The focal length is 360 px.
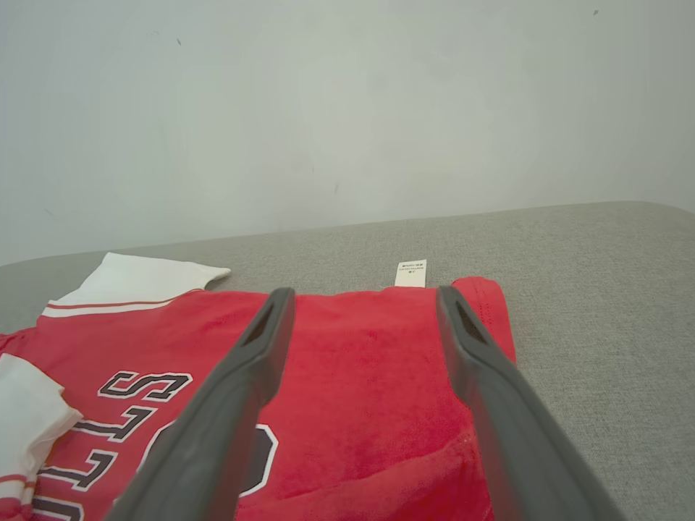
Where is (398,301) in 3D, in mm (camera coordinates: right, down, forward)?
(38, 31, 263)

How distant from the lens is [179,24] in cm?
48.0

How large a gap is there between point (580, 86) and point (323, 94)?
0.34 metres

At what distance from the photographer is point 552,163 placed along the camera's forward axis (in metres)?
0.49

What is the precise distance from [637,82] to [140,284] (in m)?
0.63

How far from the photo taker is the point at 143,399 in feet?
0.79

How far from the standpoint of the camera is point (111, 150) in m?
0.60

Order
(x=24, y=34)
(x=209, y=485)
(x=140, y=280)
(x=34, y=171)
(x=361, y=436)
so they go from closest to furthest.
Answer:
(x=209, y=485)
(x=361, y=436)
(x=140, y=280)
(x=24, y=34)
(x=34, y=171)

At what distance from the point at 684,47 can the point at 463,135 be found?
28.8cm

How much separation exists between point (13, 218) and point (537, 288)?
905 millimetres

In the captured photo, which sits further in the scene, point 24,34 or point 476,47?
point 24,34

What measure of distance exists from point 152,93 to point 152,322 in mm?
398

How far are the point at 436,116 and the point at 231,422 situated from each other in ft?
1.64

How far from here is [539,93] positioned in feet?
1.48

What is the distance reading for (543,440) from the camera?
0.189 feet

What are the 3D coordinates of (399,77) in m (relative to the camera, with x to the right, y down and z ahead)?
(0.070, -0.245, 0.471)

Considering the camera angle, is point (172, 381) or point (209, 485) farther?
point (172, 381)

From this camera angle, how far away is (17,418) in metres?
0.23

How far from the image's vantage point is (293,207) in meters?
0.60

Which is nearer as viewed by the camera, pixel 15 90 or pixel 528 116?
pixel 528 116

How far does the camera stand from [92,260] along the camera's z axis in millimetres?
480

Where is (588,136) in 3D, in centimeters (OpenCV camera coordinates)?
(33.6, -17.3, 46.7)

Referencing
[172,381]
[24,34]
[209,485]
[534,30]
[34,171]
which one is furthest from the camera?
[34,171]
